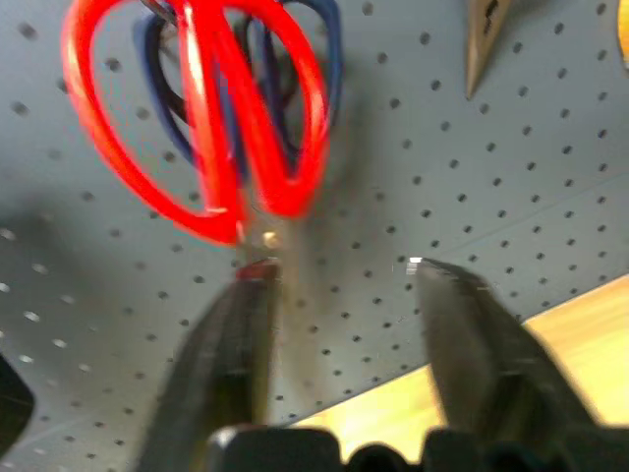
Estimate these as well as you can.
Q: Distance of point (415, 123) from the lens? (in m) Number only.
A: 0.220
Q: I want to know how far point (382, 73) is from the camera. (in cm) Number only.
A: 20.4
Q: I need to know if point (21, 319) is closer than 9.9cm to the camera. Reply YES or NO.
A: NO
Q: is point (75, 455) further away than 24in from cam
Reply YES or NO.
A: NO
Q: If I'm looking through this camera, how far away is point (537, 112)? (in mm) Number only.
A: 229
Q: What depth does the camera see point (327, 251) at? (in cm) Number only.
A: 25.3
